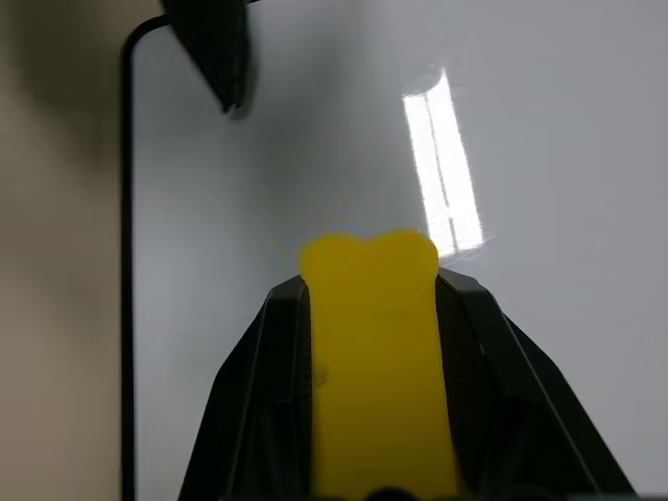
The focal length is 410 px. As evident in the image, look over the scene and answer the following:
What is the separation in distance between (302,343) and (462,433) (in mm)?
32

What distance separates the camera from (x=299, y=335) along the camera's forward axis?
72 millimetres

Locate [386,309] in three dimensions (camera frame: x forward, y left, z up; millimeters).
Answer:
(81, -11, -12)

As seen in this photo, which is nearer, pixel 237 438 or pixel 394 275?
pixel 237 438

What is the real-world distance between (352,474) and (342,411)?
1.2 cm

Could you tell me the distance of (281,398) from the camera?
2.37 inches

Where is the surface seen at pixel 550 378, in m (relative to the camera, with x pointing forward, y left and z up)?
(0.064, -0.035, -0.020)

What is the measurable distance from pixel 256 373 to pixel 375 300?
2.9 cm

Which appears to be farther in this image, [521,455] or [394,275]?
[394,275]

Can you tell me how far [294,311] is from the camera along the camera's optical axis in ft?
0.259

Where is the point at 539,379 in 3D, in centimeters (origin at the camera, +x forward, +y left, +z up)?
(6.3, -3.2, -2.0)

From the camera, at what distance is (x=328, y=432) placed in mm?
78

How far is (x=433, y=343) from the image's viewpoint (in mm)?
78

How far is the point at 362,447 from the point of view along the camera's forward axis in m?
0.078

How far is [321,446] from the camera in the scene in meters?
0.078

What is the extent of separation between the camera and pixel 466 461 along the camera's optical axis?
0.071 metres

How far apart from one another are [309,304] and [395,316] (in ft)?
0.060

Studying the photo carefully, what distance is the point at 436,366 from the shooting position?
0.077 m

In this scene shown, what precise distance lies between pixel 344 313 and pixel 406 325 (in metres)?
0.012
